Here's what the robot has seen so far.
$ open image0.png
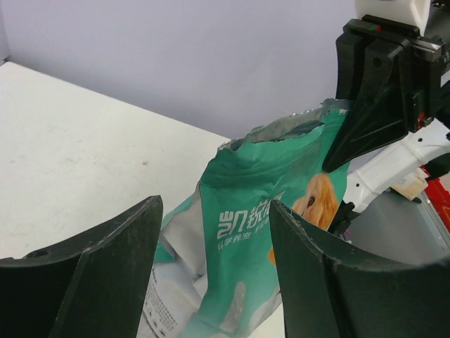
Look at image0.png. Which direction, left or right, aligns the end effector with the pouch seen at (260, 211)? Right.
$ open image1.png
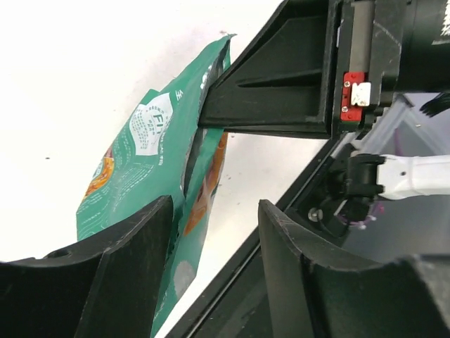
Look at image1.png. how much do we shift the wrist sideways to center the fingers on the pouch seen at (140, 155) 7.0 centimeters to the left.
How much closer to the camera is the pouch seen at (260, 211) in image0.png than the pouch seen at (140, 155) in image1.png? 6.6 centimeters.
